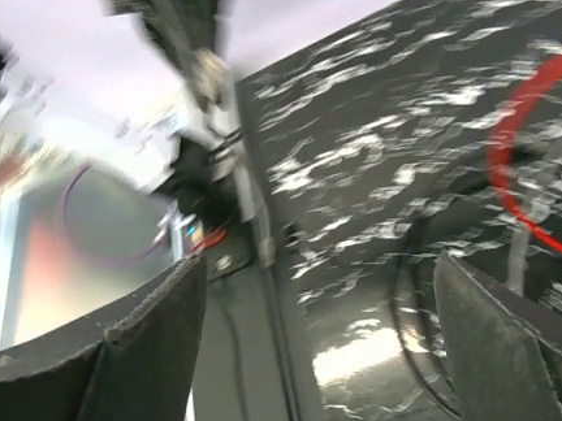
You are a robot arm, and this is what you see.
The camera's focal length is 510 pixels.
range to pixel (398, 86) = 72 cm
pixel (363, 355) distance to camera = 57 cm
pixel (491, 109) depth from viewpoint = 63 cm
nearer the camera, pixel (342, 190) or pixel (553, 391) = Pixel (553, 391)
distance camera to pixel (440, 191) = 61 cm
pixel (342, 190) / pixel (452, 324) distance = 56 cm
distance between pixel (440, 191) and pixel (553, 391) = 57 cm
pixel (491, 109) to pixel (398, 86) dist = 14 cm
